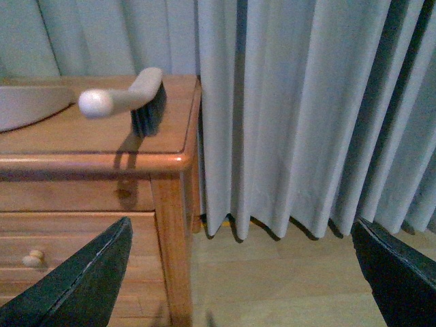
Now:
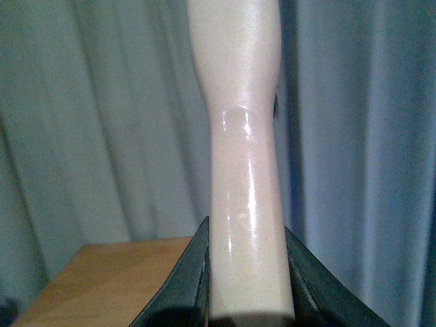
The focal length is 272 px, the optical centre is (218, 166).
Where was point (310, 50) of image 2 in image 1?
out of view
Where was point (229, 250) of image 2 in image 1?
moved
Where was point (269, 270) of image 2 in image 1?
moved
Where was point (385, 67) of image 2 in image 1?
out of view
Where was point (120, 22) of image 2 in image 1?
out of view
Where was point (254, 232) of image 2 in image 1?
moved
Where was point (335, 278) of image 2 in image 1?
on the gripper
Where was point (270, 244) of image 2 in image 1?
moved
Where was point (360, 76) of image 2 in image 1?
out of view
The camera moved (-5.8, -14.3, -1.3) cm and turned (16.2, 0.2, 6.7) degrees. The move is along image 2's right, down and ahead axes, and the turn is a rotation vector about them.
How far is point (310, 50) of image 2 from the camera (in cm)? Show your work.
Match in image 1: out of view, so can't triangulate
Depth ≈ 54.7 cm
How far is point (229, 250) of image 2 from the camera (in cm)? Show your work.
Match in image 1: it moved, so can't triangulate
Depth ≈ 7.4 cm
